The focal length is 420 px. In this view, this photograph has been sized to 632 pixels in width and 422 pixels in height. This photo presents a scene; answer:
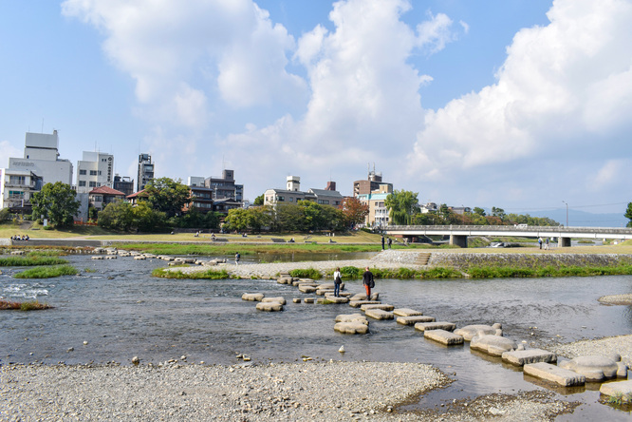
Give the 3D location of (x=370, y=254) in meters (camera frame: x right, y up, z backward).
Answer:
(8.62, -6.82, -66.38)

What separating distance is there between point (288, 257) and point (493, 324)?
42149 millimetres

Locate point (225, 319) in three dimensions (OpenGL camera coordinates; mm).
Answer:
(-4209, -5046, -19516)

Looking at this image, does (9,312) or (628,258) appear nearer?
(9,312)

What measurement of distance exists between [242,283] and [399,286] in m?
11.8

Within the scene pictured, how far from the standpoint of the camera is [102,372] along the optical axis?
40.3 ft

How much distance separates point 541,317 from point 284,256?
1671 inches

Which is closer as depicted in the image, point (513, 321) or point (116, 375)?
point (116, 375)

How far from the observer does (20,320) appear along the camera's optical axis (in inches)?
722

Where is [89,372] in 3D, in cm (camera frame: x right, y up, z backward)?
(-661, -470, -1227)

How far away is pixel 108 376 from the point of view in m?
11.9

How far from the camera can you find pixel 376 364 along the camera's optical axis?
44.0ft

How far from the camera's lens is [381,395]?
10.9 meters

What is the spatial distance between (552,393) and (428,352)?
174 inches

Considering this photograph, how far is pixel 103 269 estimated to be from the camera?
39.4 meters

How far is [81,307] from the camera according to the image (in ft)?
70.8

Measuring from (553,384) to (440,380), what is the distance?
3.18m

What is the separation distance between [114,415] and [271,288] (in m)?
20.2

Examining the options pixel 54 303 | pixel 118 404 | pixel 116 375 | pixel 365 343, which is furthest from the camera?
pixel 54 303

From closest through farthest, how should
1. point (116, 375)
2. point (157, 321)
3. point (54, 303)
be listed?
point (116, 375) → point (157, 321) → point (54, 303)

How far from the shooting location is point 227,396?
1060cm

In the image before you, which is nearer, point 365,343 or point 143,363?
point 143,363

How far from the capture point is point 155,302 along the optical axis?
2338 cm
